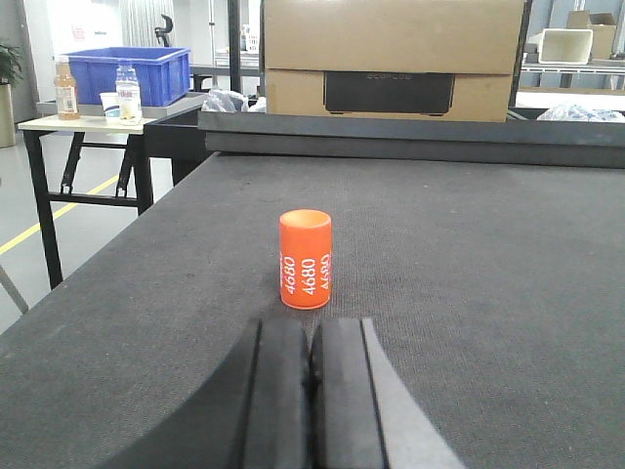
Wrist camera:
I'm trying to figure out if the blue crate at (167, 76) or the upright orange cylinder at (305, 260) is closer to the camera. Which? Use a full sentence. Comparing the blue crate at (167, 76) with the upright orange cylinder at (305, 260), the nearer to the camera is the upright orange cylinder.
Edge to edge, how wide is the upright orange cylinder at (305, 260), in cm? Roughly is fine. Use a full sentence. The upright orange cylinder at (305, 260) is approximately 4 cm in width.
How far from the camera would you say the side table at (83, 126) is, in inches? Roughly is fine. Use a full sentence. The side table at (83, 126) lies at roughly 55 in from the camera.
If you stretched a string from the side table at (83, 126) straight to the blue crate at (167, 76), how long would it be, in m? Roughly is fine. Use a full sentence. The vector from the side table at (83, 126) to the blue crate at (167, 76) has a length of 0.34 m.
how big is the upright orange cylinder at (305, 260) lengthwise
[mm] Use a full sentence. The true length of the upright orange cylinder at (305, 260), not its pixel size, is 88 mm.
